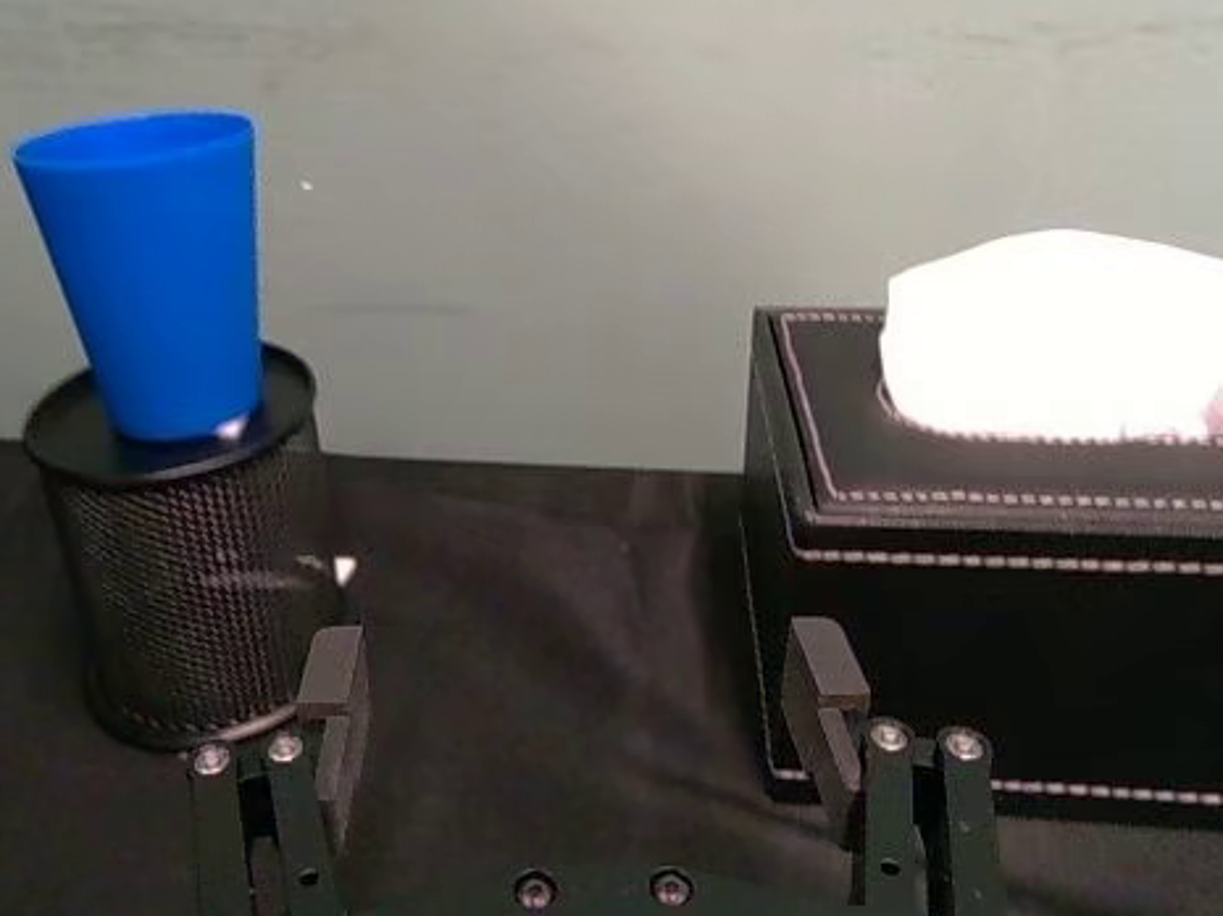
In the real world, the longest dimension of the blue cup is about 10 centimetres.
For the blue cup, the width is 5 centimetres.
Measured from the camera, the blue cup is 26 centimetres away.
